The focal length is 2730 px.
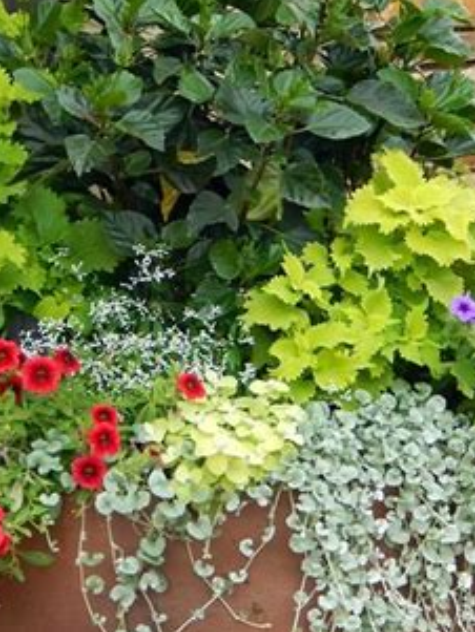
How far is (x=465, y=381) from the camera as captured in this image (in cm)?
359

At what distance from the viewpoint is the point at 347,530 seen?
342cm

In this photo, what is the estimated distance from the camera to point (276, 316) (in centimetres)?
358

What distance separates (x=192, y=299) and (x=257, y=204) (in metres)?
0.16

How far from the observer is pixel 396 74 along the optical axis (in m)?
3.76

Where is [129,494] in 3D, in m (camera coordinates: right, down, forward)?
(-0.13, 0.22, 3.39)

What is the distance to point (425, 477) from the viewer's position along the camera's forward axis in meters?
3.48

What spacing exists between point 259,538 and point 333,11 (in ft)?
2.48

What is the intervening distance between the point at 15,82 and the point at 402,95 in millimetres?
528

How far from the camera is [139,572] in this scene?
3.40 meters

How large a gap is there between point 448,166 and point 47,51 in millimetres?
591

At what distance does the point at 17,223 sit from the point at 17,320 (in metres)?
0.14

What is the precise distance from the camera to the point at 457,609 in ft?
11.6

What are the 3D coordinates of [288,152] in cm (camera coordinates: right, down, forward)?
(7, -22, 373)

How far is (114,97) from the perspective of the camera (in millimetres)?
3619

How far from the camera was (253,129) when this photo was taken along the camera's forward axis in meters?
3.56

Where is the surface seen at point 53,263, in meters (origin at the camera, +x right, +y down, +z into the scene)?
(-0.25, -0.07, 3.71)

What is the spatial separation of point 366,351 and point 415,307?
120mm
